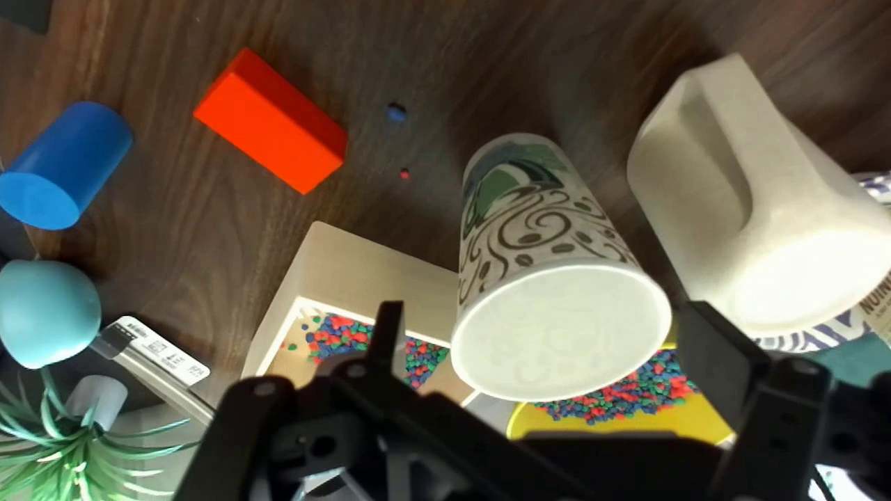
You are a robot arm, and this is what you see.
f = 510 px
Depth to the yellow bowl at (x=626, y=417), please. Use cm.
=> 42.4 cm
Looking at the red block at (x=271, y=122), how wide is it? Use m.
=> 0.038 m
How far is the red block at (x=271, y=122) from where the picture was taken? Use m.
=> 0.220 m
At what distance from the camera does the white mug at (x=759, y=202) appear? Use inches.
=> 7.6 in
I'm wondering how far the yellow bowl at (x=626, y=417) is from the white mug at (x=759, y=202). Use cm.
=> 28.0 cm
